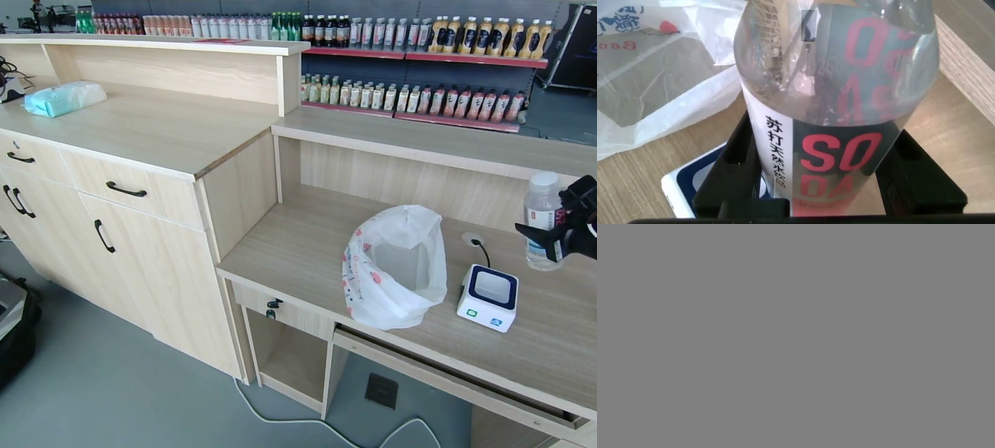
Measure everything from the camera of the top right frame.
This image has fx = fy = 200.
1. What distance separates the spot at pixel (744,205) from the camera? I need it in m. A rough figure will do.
0.06 metres
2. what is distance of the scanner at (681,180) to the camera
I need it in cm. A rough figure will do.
21 centimetres
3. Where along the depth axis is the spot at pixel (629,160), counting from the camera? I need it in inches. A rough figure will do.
10 inches
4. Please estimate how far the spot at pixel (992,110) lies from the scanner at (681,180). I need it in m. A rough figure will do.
0.29 metres
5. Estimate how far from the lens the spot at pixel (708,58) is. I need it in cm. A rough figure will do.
35 centimetres
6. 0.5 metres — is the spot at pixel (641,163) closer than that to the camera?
yes
